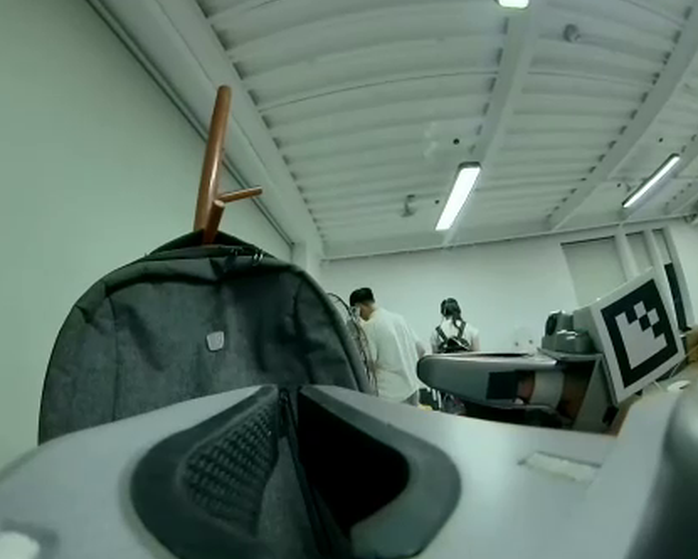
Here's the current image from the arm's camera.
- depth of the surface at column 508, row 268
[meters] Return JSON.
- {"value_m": 3.88}
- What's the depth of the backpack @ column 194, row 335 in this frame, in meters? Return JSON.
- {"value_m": 0.22}
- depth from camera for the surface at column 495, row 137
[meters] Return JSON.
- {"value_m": 1.88}
